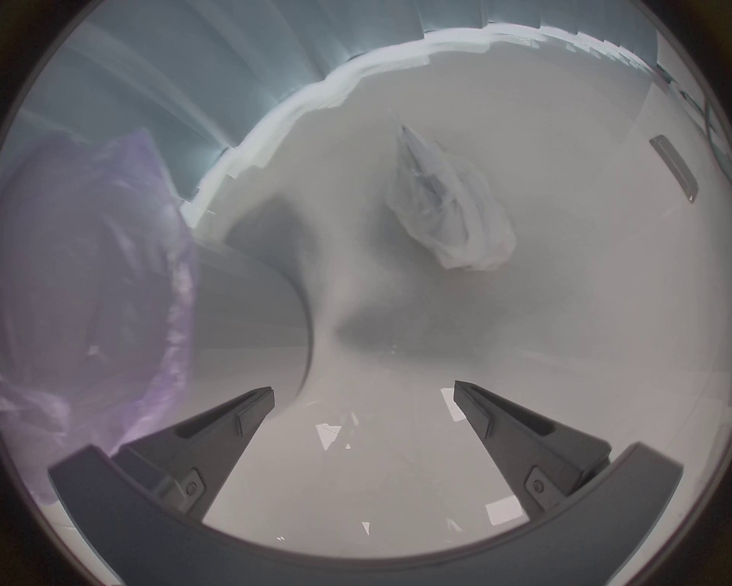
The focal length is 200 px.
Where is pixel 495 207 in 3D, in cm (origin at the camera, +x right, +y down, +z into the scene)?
(8.9, -5.9, 11.3)

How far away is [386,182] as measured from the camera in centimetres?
19.1

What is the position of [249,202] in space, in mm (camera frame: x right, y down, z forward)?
(-193, -150, 282)

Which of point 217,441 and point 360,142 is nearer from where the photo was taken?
point 217,441

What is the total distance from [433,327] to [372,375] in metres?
0.065

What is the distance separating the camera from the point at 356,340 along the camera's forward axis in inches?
6.73

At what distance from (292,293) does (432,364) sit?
0.147 meters

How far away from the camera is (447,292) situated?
15.1 cm

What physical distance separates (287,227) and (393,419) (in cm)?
24.0

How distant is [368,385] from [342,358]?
34mm

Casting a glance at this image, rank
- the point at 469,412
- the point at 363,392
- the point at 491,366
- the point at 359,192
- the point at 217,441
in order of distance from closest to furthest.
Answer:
the point at 217,441, the point at 469,412, the point at 491,366, the point at 363,392, the point at 359,192

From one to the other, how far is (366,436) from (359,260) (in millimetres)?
163

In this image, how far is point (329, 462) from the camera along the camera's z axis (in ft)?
0.528

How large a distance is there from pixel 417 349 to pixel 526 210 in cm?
15.5

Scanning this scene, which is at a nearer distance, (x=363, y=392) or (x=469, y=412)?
(x=469, y=412)

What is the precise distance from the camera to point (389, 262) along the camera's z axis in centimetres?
17.3

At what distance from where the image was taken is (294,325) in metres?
0.173

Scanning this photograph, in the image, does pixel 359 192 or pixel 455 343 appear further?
pixel 359 192

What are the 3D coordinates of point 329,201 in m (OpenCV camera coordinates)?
(-0.041, -0.106, 0.215)

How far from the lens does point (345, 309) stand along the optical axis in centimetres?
18.0

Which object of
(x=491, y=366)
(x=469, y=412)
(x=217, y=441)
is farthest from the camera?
(x=491, y=366)

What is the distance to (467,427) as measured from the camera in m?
0.126

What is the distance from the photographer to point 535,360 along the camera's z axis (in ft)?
0.382
